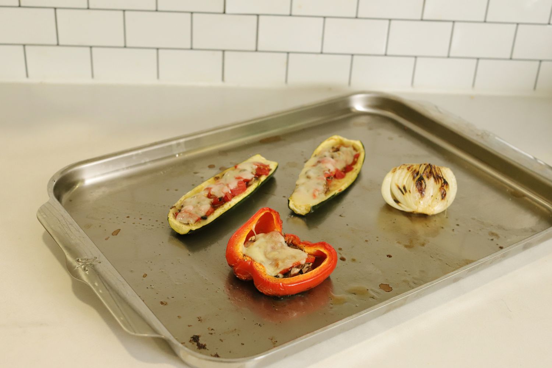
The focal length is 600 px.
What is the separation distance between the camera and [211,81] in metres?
1.62

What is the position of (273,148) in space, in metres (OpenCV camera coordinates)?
(-0.01, -0.08, 1.33)

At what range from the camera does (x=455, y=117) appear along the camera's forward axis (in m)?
1.42

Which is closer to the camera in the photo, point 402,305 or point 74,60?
point 402,305

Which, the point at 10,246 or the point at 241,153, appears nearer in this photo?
the point at 10,246

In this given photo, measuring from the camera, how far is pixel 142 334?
79 centimetres

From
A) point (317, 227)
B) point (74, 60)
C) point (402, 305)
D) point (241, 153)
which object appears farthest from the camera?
point (74, 60)

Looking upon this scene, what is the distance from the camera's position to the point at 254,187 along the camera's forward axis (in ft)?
3.77

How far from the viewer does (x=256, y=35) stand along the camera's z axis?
1555 mm

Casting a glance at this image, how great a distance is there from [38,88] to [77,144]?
0.29 m

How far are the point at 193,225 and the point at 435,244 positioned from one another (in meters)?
0.43

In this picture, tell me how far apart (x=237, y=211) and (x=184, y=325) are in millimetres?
314

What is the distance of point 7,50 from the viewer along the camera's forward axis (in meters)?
1.51

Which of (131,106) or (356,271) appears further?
(131,106)

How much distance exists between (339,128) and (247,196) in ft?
1.25

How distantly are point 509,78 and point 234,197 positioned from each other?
958 millimetres

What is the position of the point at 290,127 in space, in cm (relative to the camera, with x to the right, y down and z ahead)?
(3, -13, 140)

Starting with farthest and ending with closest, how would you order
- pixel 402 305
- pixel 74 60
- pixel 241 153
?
pixel 74 60 → pixel 241 153 → pixel 402 305

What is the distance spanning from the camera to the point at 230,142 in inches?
52.2

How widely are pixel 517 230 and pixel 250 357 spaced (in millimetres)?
613

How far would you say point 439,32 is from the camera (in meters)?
1.58

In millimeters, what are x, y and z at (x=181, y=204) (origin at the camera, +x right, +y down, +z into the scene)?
(-170, 36, 1092)

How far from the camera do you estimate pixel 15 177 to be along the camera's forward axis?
3.97ft
